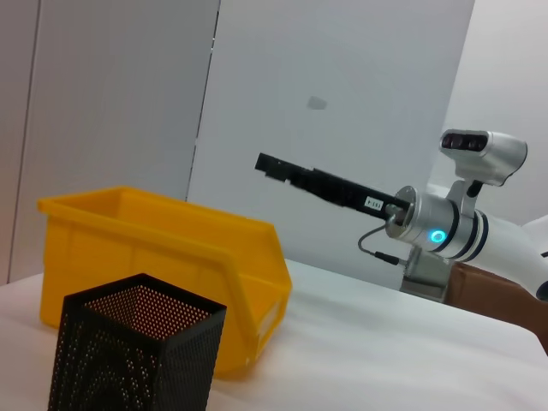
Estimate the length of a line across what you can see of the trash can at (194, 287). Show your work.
Real size ≈ 23.9 cm
Edge pixels: (45, 249), (285, 311)
Size in pixels = sqrt((285 - 45)^2 + (311 - 249)^2) = 248 px
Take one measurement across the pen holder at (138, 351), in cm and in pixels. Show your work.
Real size ≈ 9.8 cm
Edge pixels: (56, 342), (220, 342)
Size in pixels = 220 - 56 = 164 px
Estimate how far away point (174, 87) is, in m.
0.794
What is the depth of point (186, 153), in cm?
88.7
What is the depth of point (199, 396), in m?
0.339
